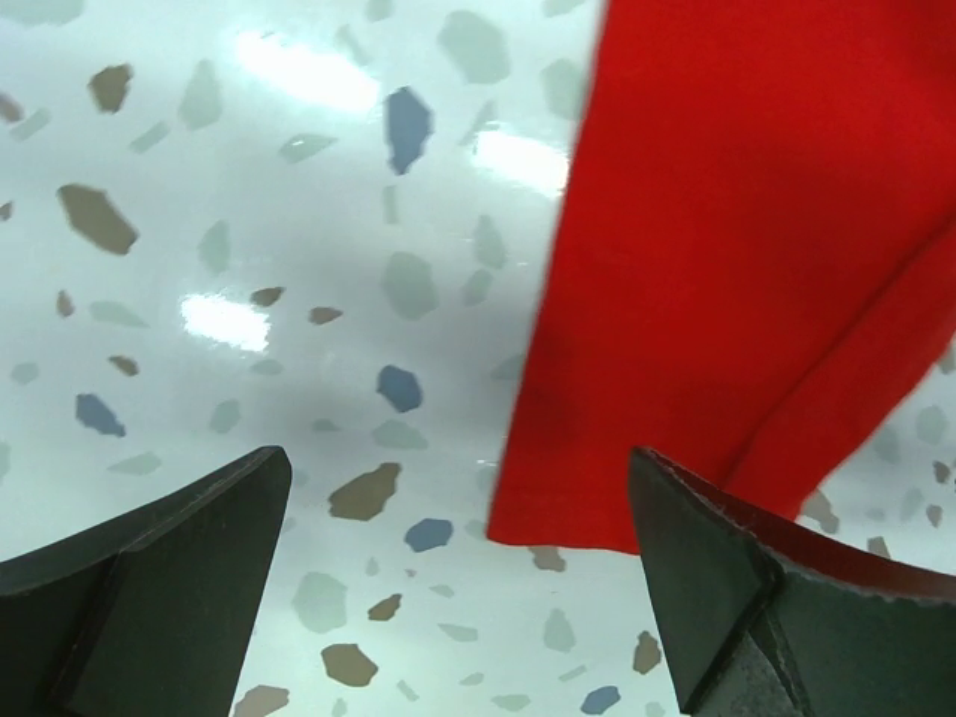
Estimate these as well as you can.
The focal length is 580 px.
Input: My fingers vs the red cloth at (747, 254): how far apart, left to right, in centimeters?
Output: 8.8 cm right
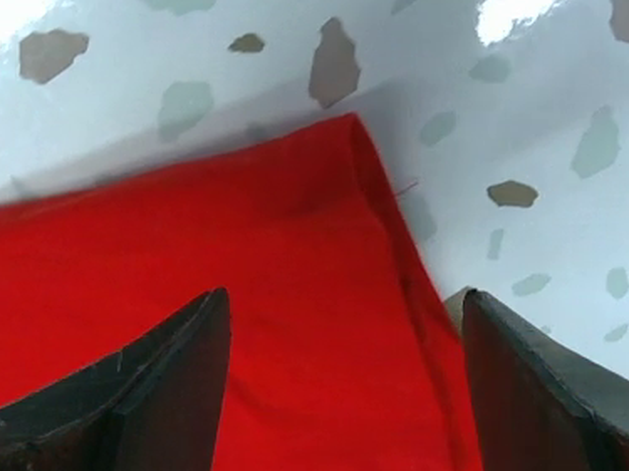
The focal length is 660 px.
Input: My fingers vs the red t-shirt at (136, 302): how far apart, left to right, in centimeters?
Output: 6.5 cm left
